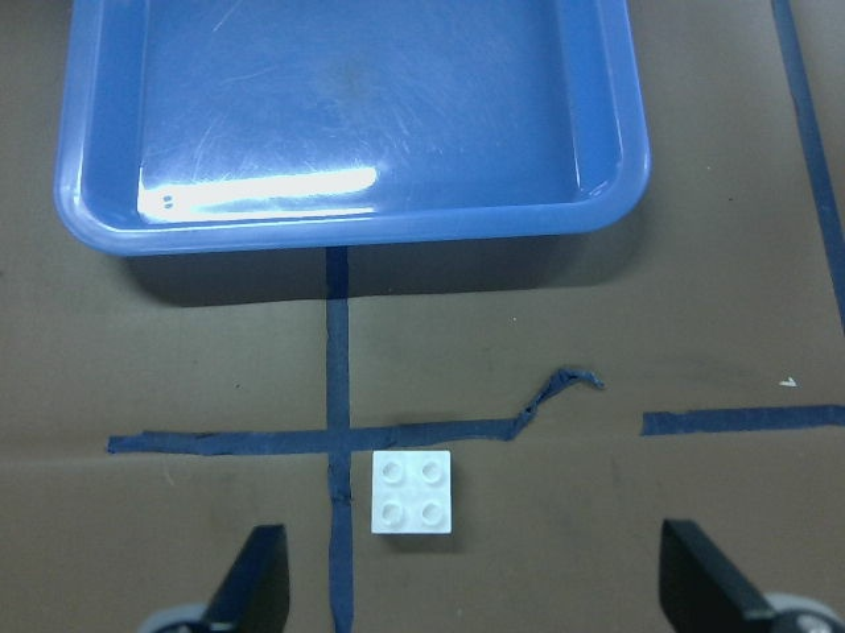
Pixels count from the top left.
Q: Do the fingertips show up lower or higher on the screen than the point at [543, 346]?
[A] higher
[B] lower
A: [B] lower
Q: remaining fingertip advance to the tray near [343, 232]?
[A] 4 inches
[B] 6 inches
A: [A] 4 inches
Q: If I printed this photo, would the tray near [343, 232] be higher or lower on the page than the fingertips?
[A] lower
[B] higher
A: [B] higher
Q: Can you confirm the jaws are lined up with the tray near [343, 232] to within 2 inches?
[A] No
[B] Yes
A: [A] No
